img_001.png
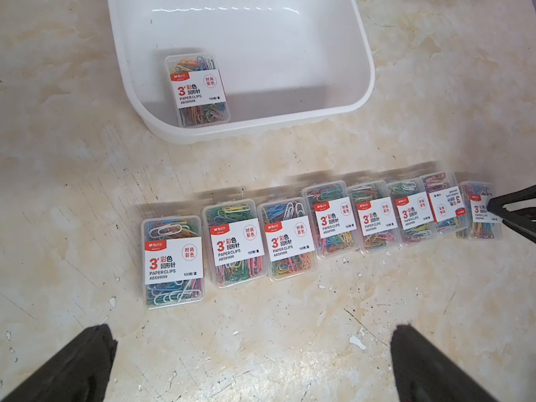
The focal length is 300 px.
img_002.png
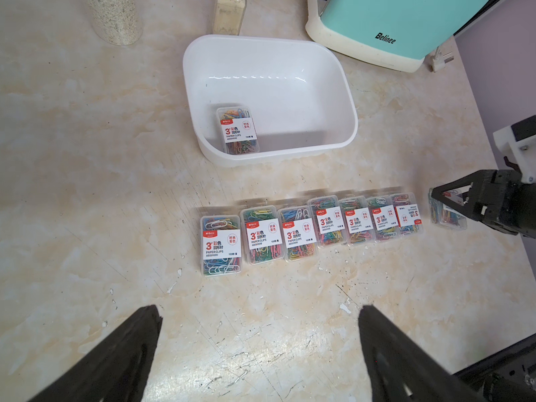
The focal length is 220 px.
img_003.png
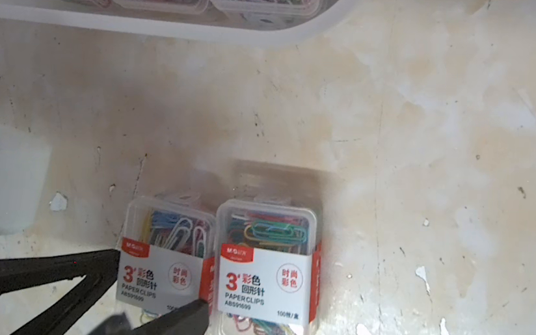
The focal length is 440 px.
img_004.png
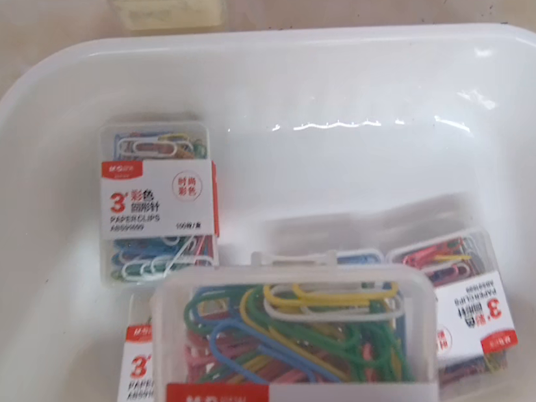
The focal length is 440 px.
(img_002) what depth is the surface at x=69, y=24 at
0.277m

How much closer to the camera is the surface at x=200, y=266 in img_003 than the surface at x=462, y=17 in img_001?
0.221m

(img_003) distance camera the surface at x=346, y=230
0.236m

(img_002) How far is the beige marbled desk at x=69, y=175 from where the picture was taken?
0.249m

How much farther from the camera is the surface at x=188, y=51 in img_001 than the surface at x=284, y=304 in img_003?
0.071m

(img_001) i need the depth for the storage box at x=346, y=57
0.330m

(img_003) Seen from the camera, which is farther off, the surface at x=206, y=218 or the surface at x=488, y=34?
the surface at x=206, y=218

